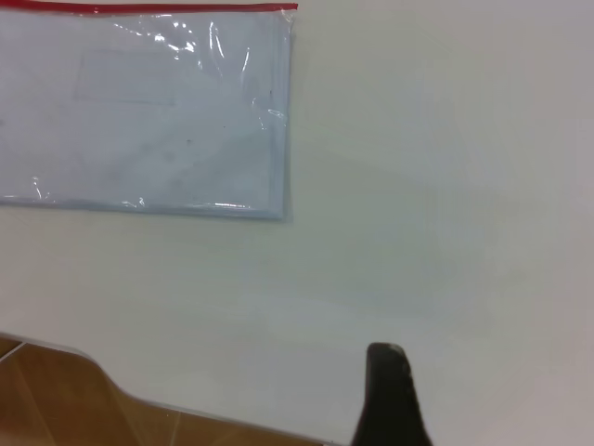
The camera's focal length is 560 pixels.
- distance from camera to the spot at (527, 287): 50 cm.
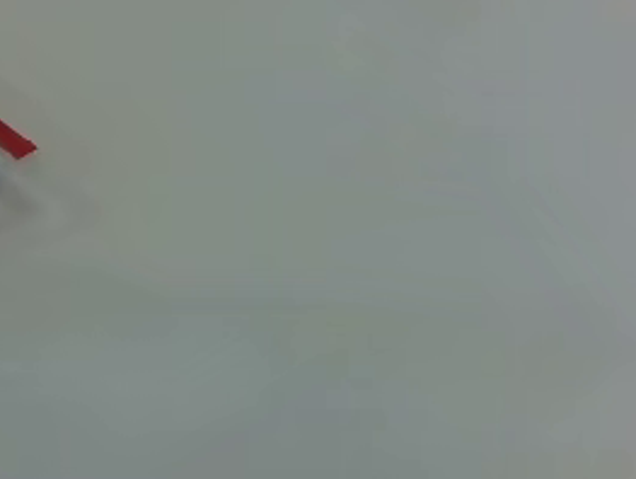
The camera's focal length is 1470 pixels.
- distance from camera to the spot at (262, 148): 58 cm.
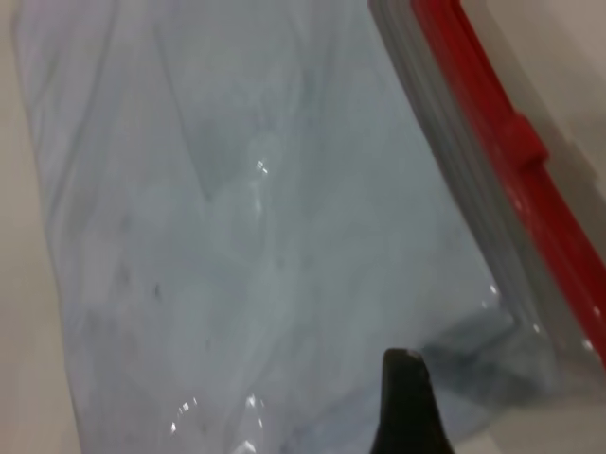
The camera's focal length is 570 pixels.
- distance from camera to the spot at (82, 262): 28 cm.
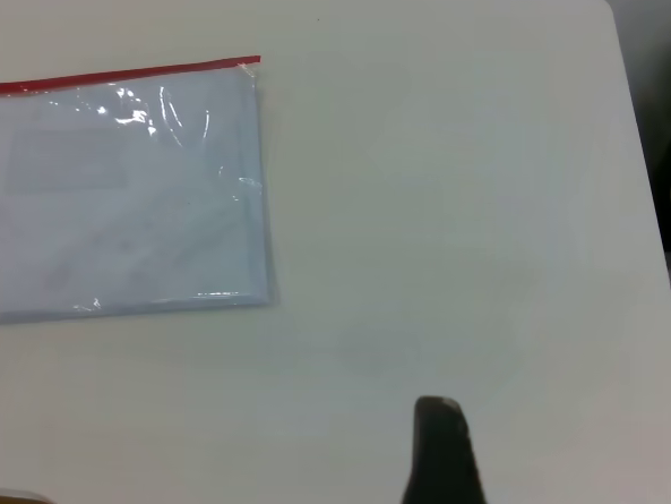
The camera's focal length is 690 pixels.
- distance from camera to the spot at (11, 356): 48 cm.
